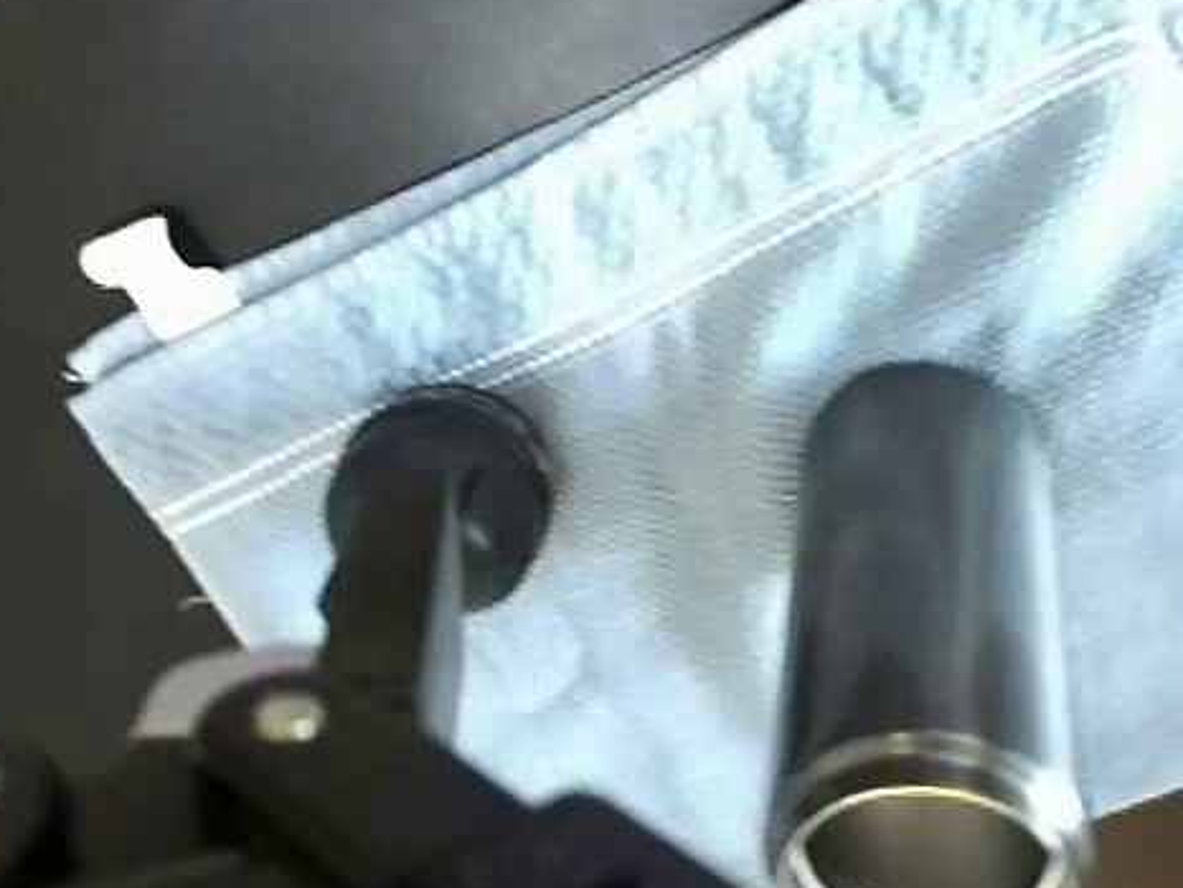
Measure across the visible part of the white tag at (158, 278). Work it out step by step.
Actual size ≈ 4.5 cm
Endpoints: (110, 232), (205, 323)
Size in the image = √((205 − 110)² + (323 − 232)²) = 132 px
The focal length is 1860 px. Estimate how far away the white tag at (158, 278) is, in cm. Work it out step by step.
Distance from the camera = focal length × actual size ÷ size in the image = 1860 × 4.5 ÷ 132 = 63.4 cm
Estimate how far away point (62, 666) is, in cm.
73.4
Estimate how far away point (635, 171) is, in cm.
60.1
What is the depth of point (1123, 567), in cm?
62.1
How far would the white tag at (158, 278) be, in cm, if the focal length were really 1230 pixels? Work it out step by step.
Distance from the camera = focal length × actual size ÷ size in the image = 1230 × 4.5 ÷ 132 = 41.9 cm
